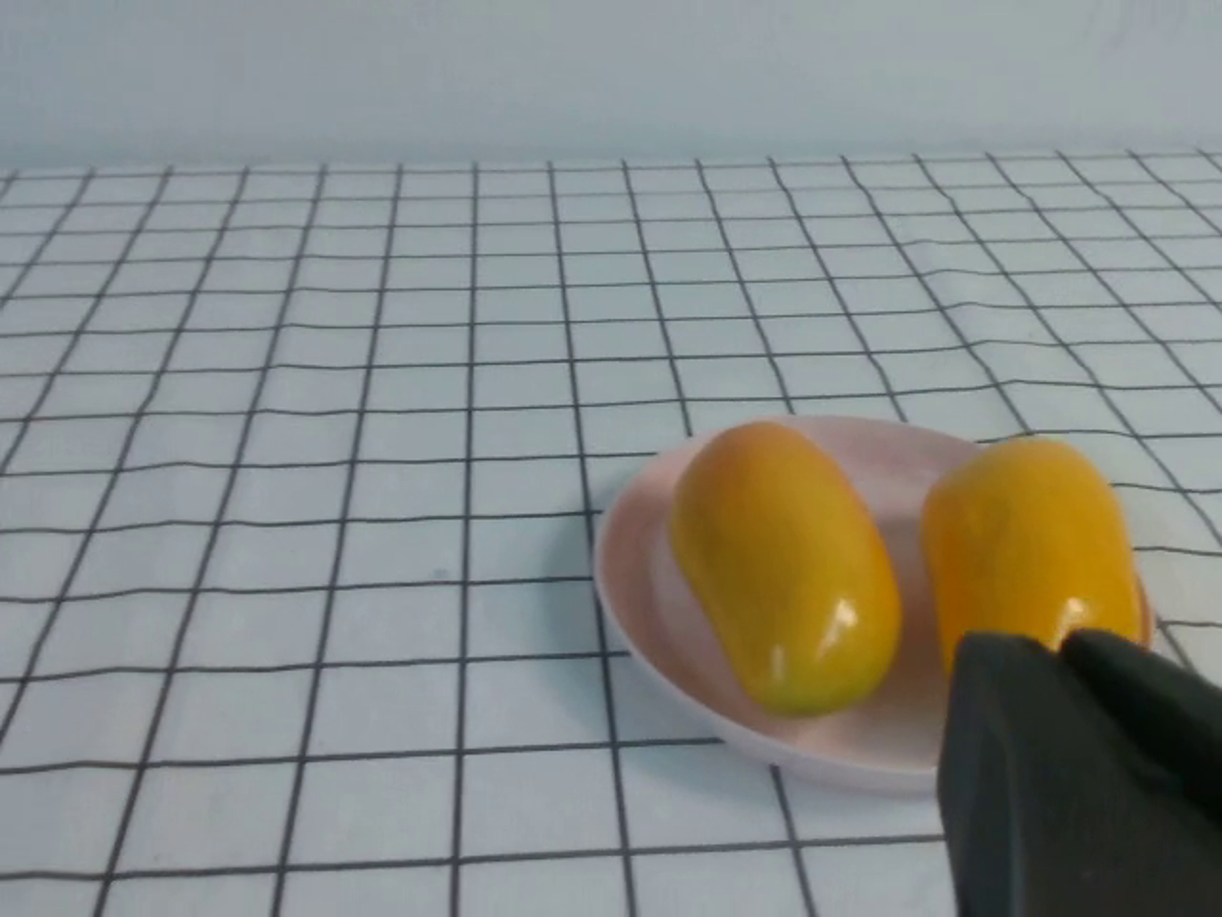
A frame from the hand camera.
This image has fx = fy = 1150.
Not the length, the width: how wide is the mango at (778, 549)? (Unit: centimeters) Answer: Just about 6.2 cm.
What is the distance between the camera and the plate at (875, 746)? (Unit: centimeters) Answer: 35.2 cm, roughly.
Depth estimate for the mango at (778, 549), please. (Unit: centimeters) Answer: The depth is 35.5 cm.
